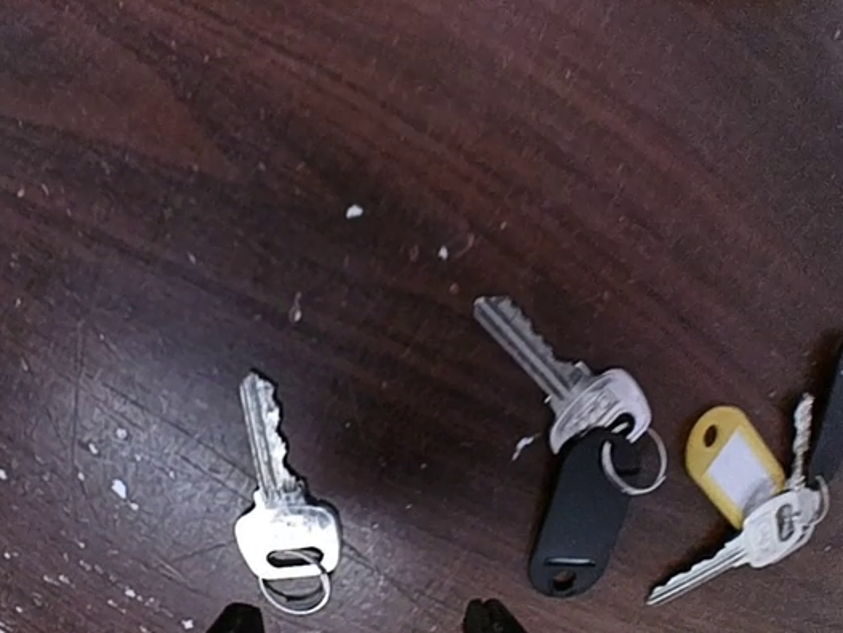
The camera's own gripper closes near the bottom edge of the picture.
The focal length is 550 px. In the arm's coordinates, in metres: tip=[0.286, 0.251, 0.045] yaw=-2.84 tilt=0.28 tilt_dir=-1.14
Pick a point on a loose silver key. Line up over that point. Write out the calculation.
Loose silver key: at (281, 494)
Going straight down, the gripper lands at: (367, 539)
Offset right in the picture ≈ -0.020 m
Offset up in the picture ≈ 0.013 m
Picture right, in the arm's axes = (cos(yaw), sin(yaw)) = (cos(-2.84), sin(-2.84)) = (-0.955, -0.297)
Picture up, in the arm's axes = (-sin(yaw), cos(yaw)) = (0.297, -0.955)
Move = offset right × picture right + offset up × picture up = -0.020 × (-0.955, -0.297) + 0.013 × (0.297, -0.955) = (0.023, -0.006) m
Target = tip + move = (0.286, 0.251) + (0.023, -0.006) = (0.309, 0.245) m
Distance to move = √(0.023² + (-0.006)²) = 0.024 m
Lined up to begin with (within 0.02 m)? 0.024 ≥ 0.02, so no
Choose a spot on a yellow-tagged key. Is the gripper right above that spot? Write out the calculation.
Yellow-tagged key: at (757, 537)
Going straight down, the gripper lands at: (367, 539)
Offset right in the picture ≈ 0.113 m
Offset up in the picture ≈ -0.010 m
Picture right, in the arm's axes = (cos(yaw), sin(yaw)) = (cos(-2.84), sin(-2.84)) = (-0.955, -0.297)
Picture up, in the arm's axes = (-sin(yaw), cos(yaw)) = (0.297, -0.955)
Move = offset right × picture right + offset up × picture up = 0.113 × (-0.955, -0.297) + (-0.010) × (0.297, -0.955) = (-0.111, -0.024) m
Target = tip + move = (0.286, 0.251) + (-0.111, -0.024) = (0.175, 0.227) m
Distance to move = √((-0.111)² + (-0.024)²) = 0.114 m
Lined up (within 0.02 m)? 0.114 ≥ 0.02, so no
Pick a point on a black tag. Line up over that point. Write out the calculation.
Black tag: at (577, 515)
Going straight down, the gripper lands at: (367, 539)
Offset right in the picture ≈ 0.052 m
Offset up in the picture ≈ 0.005 m
Picture right, in the arm's axes = (cos(yaw), sin(yaw)) = (cos(-2.84), sin(-2.84)) = (-0.955, -0.297)
Picture up, in the arm's axes = (-sin(yaw), cos(yaw)) = (0.297, -0.955)
Move = offset right × picture right + offset up × picture up = 0.052 × (-0.955, -0.297) + 0.005 × (0.297, -0.955) = (-0.048, -0.020) m
Target = tip + move = (0.286, 0.251) + (-0.048, -0.020) = (0.238, 0.231) m
Distance to move = √((-0.048)² + (-0.020)²) = 0.052 m
Lined up to begin with (within 0.02 m)? 0.052 ≥ 0.02, so no
